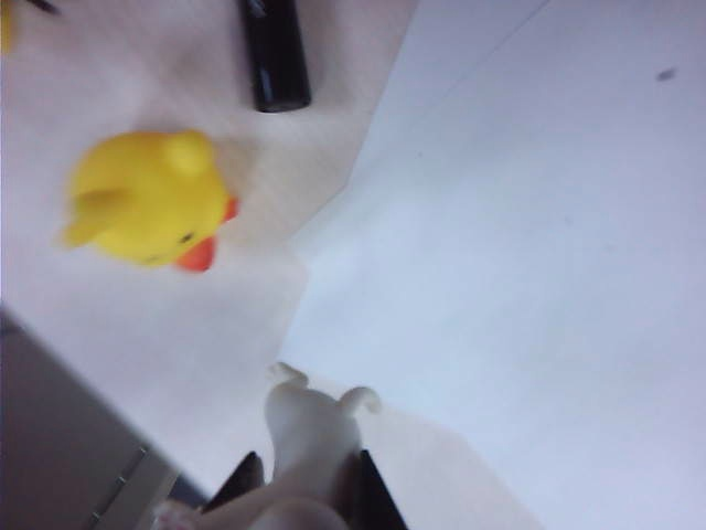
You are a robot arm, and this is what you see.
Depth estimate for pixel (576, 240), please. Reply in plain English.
It's 169 millimeters away.

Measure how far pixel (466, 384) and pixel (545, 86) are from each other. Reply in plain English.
103 millimeters

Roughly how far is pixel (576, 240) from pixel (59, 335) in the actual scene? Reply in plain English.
It comes to 184 millimeters.

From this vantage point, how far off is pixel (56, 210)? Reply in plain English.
The depth is 173 millimeters.

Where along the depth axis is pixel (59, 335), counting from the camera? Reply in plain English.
Estimated at 181 millimeters.

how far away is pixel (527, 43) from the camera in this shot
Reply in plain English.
Looks like 157 millimeters.

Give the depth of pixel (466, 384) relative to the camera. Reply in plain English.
Around 180 millimeters.

